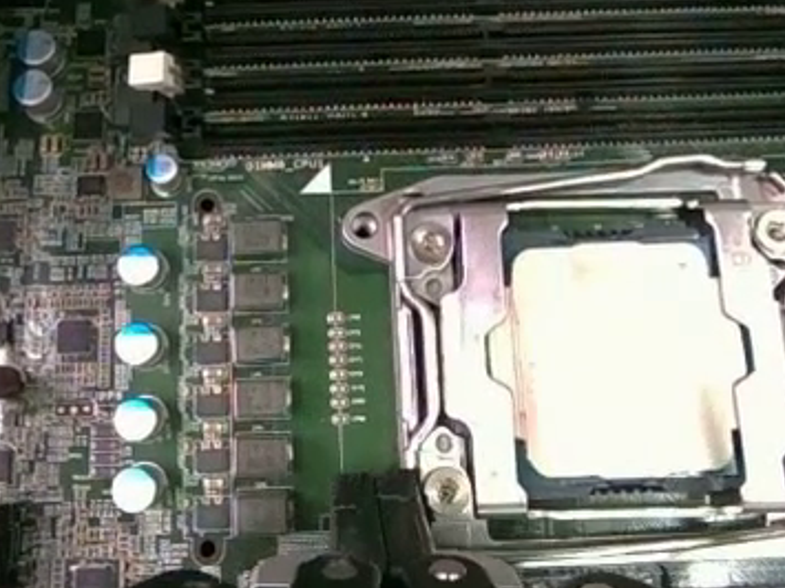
Sweeping your eyes across the image from left to right, which do you reach first, the cpu or the metal-framed socket?
the metal-framed socket
To widen the gap between the metal-framed socket and the cpu, which way in the picture should the metal-framed socket be slid, right or left?
left
